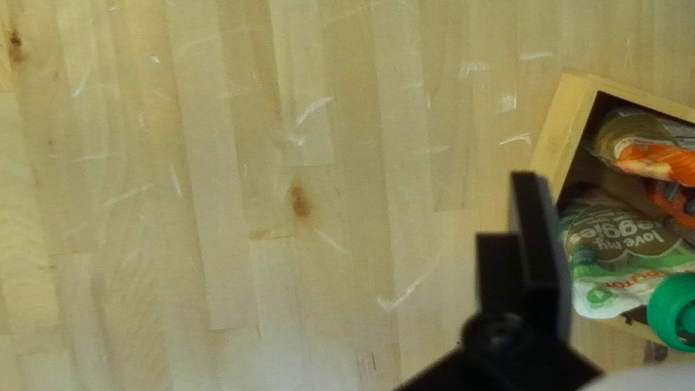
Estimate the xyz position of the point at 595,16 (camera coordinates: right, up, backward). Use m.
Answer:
(0.148, 0.107, -0.417)

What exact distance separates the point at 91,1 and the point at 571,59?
0.272 m

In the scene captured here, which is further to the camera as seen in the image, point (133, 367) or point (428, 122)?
point (133, 367)

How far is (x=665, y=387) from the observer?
8.5 cm

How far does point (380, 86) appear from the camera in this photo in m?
0.429

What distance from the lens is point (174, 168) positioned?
0.442 metres

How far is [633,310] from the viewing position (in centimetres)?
30.1

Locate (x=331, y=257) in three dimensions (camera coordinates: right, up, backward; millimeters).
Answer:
(-8, -38, -453)

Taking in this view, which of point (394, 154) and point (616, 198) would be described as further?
point (394, 154)

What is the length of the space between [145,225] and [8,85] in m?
0.104

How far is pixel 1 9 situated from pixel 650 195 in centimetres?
36.2

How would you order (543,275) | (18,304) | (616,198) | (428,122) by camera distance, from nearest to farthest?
(543,275) → (616,198) → (428,122) → (18,304)

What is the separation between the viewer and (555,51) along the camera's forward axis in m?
0.422

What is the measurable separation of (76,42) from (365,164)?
171 mm

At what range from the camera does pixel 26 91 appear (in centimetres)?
43.3

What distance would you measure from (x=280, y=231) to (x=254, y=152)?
5.0 centimetres

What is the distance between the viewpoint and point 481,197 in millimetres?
444

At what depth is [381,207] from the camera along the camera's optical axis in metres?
0.446

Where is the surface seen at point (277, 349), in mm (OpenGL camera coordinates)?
(-41, -96, -467)

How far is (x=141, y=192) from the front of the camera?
1.461ft

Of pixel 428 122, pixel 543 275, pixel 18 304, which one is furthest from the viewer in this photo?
pixel 18 304

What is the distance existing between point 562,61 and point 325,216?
0.170 m

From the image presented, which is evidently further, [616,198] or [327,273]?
[327,273]
